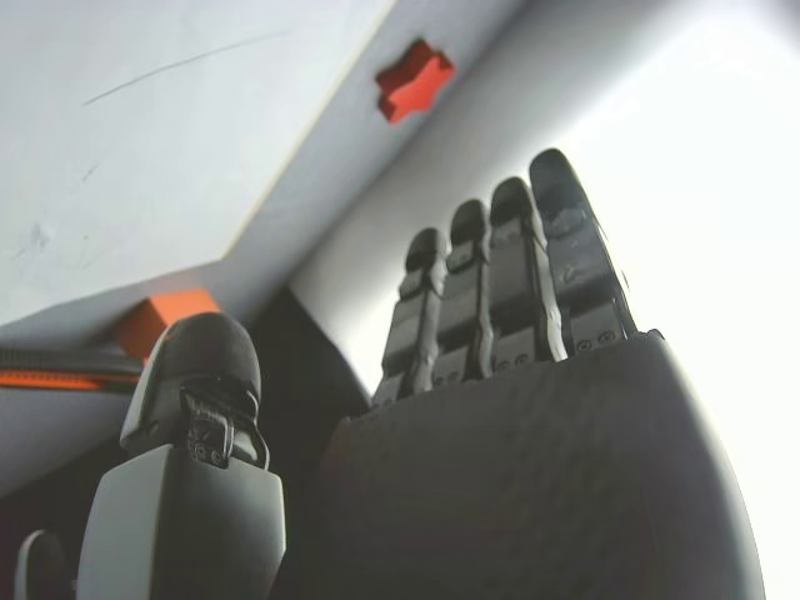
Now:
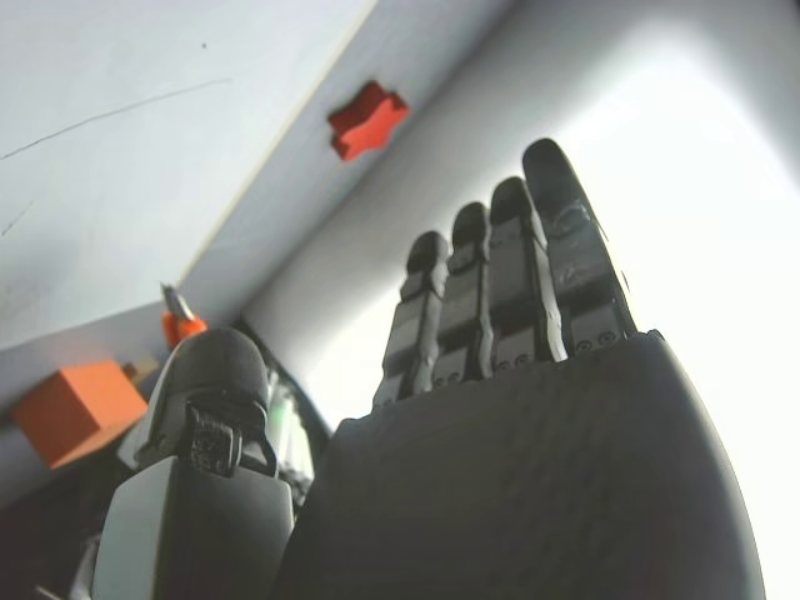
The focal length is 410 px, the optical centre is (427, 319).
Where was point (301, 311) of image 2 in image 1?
[344, 280]
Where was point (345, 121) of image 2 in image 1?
[393, 81]
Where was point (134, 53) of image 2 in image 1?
[201, 2]
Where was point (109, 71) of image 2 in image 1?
[179, 21]
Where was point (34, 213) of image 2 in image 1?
[109, 162]
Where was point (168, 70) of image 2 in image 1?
[231, 21]
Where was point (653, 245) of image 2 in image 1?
[707, 210]
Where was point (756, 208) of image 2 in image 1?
out of view
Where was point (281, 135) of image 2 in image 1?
[331, 94]
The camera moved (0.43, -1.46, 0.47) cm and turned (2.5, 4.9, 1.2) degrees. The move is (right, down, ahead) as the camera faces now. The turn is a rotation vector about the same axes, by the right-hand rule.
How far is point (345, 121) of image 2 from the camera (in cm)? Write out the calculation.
Match in image 1: (393, 81)
Lens distortion: small
Without the rotation = (393, 81) rotated by (-2.5, -4.9, -1.2) degrees = (354, 103)
Shift in y = 103 − 121 = -18 px
Pixels from centre = 103 − 319 = -216 px
Depth = (focal length × move down − pixels from centre × move ahead) / shift = (410 × (-1.46) − (-216) × 0.47) / (-18) = (-598.6 − (-101.52)) / (-18) = -497.08 / (-18) = 27.6 cm
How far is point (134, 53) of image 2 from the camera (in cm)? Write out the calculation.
Match in image 1: (201, 2)
Lens distortion: small
Without the rotation = (201, 2) rotated by (-2.5, -4.9, -1.2) degrees = (155, 19)
Shift in y = 19 − 53 = -34 px
Pixels from centre = 19 − 319 = -300 px
Depth = (focal length × move down − pixels from centre × move ahead) / shift = (410 × (-1.46) − (-300) × 0.47) / (-34) = (-598.6 − (-141)) / (-34) = -457.6 / (-34) = 13.5 cm
